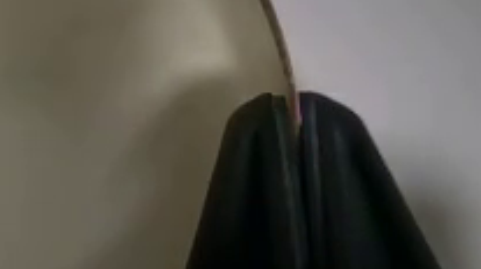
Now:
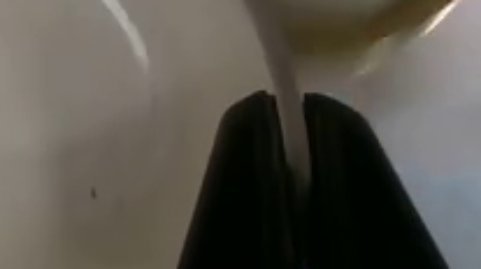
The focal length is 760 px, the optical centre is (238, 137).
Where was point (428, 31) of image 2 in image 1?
out of view
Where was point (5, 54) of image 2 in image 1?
out of view
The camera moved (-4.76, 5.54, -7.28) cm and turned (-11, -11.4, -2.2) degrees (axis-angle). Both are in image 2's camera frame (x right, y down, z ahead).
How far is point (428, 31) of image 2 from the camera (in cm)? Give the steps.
In image 1: out of view, so can't triangulate
Estimated depth: about 25.1 cm
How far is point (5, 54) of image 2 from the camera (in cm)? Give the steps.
In image 1: out of view, so can't triangulate
Estimated depth: about 19.5 cm
